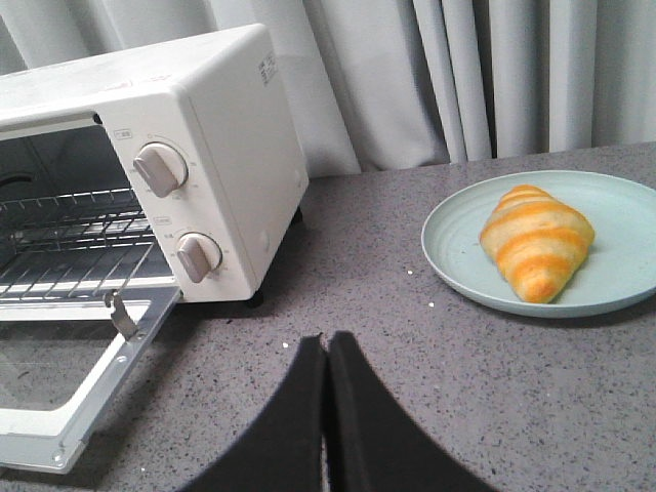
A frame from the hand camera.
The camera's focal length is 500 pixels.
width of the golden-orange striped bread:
8 centimeters.
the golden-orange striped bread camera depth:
38 centimeters.
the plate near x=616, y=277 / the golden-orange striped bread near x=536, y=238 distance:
7 centimeters.
